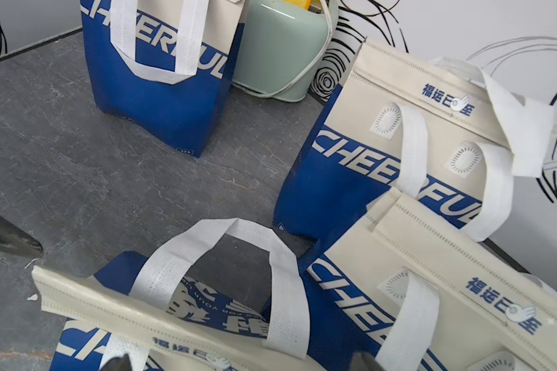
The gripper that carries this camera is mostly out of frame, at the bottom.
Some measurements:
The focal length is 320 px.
The bag seen at (163, 43) relative to the end effector axis, up/down, as seen from the wrist camera? Reply in plain English.
Answer: In the tool frame, the up-or-down offset from the tool line to the bag seen at (163, 43) is 61 millimeters up.
